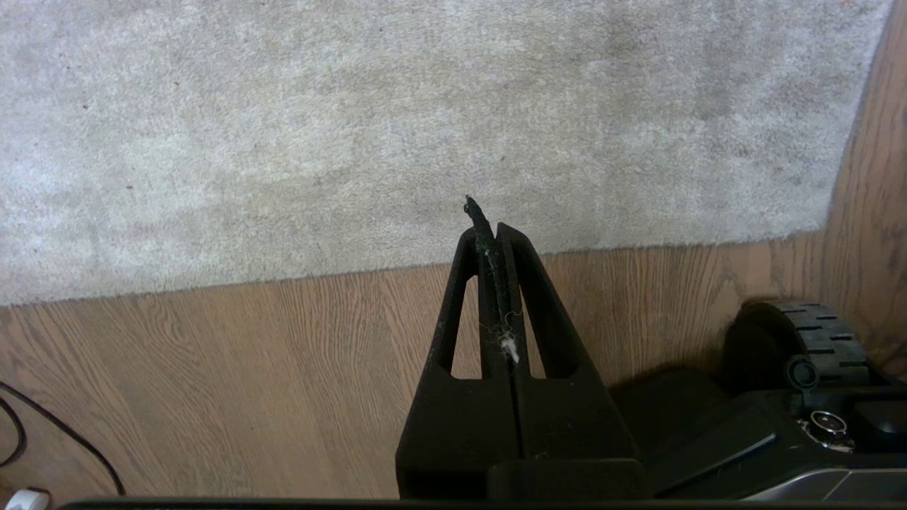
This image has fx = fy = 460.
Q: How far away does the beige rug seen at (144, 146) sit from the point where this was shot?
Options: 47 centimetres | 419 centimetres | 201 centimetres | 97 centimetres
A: 47 centimetres
